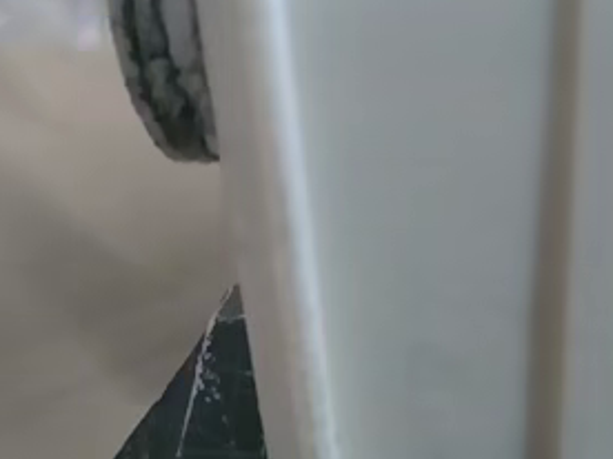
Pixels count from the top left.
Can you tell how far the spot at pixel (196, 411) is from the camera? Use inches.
~2.7 inches.

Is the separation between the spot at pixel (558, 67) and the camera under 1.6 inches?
No.

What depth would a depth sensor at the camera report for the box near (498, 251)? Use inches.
~2.2 inches.

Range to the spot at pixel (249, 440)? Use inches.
~2.6 inches.

